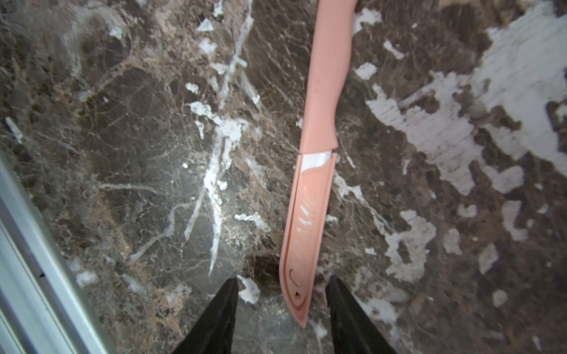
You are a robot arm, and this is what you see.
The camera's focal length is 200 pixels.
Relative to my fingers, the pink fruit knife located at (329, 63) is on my right.
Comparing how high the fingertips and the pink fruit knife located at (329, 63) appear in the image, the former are lower.
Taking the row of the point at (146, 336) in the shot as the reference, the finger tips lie above it.
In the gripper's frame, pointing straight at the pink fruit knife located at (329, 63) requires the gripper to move up.
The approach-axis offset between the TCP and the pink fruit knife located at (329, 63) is 45 mm.
